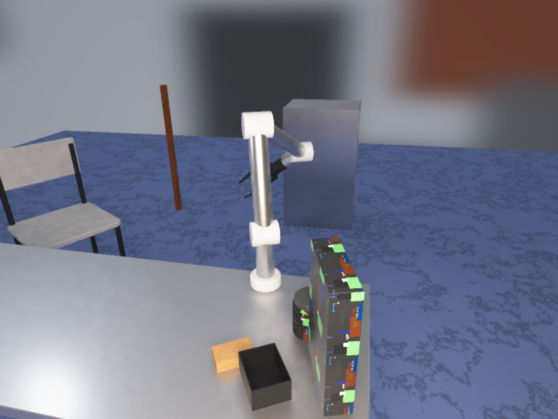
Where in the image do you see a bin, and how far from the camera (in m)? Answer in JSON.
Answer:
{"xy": [264, 374], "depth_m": 0.826}

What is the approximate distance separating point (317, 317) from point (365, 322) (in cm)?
27.8

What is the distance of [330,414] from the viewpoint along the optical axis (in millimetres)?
735

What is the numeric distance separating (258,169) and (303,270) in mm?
1562

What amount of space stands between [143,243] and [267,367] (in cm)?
218.0

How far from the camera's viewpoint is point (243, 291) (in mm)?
1098

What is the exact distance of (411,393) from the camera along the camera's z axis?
162.0 cm

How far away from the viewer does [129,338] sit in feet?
3.058

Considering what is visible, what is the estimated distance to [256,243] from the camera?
1032 millimetres

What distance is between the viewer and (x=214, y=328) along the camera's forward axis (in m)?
0.959

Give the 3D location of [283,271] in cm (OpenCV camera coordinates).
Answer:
(3.0, 38.8, 246.3)

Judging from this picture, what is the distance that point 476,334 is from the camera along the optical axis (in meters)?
1.928

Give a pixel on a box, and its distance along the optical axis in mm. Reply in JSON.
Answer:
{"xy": [334, 325], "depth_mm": 647}

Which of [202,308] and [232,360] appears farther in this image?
[202,308]

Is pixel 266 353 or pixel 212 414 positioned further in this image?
pixel 266 353

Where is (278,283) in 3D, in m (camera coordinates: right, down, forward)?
(-0.001, 0.207, 1.099)

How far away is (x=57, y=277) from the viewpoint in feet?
3.844

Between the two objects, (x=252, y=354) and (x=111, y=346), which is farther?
(x=111, y=346)

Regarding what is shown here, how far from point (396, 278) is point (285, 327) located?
1589mm
